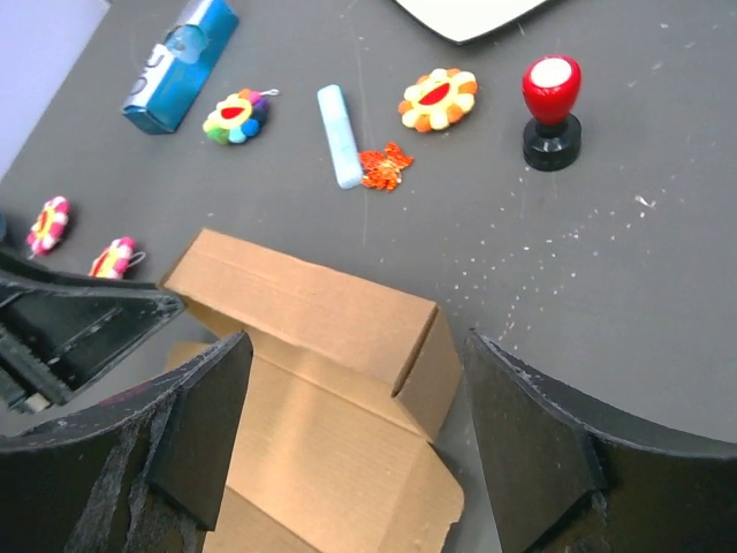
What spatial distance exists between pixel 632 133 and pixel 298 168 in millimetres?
278

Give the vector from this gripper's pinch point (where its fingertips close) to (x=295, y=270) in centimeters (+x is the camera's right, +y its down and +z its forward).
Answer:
(-3.8, -2.6, 11.0)

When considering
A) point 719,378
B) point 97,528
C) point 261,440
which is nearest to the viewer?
point 97,528

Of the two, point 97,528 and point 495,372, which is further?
point 495,372

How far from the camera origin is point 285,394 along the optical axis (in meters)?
0.333

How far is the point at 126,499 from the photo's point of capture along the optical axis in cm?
7.1

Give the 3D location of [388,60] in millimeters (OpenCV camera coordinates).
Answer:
(20, -219, 447)

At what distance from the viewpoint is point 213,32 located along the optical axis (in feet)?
1.809

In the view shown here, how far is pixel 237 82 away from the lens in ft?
1.714

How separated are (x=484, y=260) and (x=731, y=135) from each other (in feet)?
0.599

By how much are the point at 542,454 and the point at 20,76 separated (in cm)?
87.4

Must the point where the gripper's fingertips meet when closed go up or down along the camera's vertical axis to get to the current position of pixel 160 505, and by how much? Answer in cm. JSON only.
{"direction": "down", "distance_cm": 2.2}

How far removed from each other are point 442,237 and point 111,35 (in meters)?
0.680

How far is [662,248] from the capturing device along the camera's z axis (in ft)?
0.934

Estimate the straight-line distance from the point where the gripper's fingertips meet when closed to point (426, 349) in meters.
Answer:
0.085

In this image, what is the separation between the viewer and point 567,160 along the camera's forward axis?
32.5cm

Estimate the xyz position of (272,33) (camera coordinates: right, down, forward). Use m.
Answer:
(-0.116, -0.297, 0.540)

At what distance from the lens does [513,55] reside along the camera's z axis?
0.394m

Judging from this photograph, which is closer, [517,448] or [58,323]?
[517,448]

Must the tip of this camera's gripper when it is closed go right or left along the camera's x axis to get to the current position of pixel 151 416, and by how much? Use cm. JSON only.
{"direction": "left", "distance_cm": 3.6}

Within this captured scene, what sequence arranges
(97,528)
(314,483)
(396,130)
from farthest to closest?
(396,130) > (314,483) > (97,528)

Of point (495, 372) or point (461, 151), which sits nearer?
point (495, 372)

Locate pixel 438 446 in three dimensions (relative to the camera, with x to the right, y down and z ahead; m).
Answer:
(0.044, 0.104, 0.283)

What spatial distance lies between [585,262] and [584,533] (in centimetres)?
25.8

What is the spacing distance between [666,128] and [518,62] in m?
0.135

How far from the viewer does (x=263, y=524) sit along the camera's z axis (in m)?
0.300

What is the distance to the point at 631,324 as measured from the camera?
273 mm
